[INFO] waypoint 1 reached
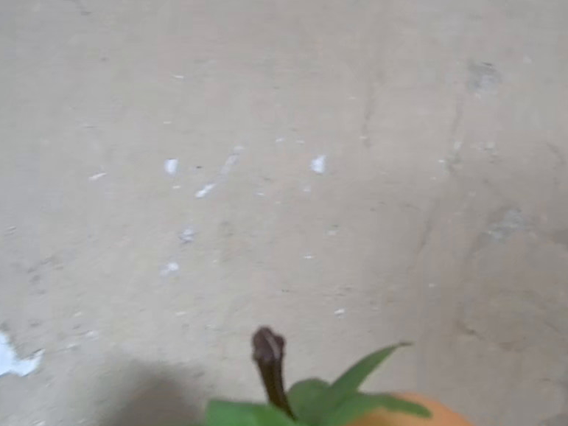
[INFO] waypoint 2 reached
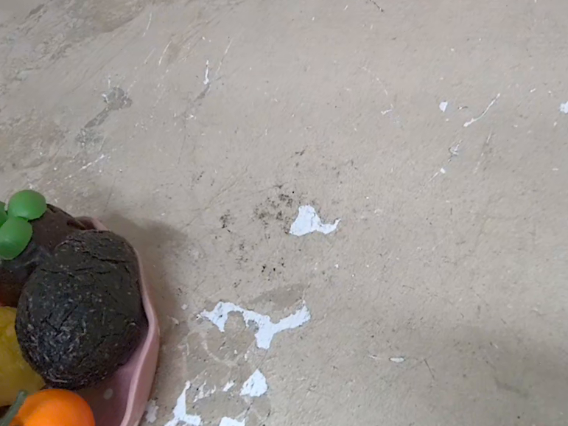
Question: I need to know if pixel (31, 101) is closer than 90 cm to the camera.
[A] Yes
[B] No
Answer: A

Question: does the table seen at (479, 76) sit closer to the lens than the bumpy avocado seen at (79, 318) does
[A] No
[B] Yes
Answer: A

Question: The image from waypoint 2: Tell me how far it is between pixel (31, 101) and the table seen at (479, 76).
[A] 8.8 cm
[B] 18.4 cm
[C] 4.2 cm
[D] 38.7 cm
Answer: D

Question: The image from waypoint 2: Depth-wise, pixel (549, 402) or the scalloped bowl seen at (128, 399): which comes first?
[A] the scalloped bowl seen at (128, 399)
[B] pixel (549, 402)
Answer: B

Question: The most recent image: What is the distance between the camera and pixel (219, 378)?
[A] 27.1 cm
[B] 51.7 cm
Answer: A

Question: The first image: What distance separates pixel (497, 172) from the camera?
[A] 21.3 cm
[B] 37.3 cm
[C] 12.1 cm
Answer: A

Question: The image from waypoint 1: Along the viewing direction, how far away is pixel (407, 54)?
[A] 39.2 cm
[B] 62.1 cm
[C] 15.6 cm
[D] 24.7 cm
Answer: D

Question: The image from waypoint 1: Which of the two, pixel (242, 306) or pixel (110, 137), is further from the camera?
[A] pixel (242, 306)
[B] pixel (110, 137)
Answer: B

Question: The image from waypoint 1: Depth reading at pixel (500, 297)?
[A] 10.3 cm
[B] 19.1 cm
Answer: B

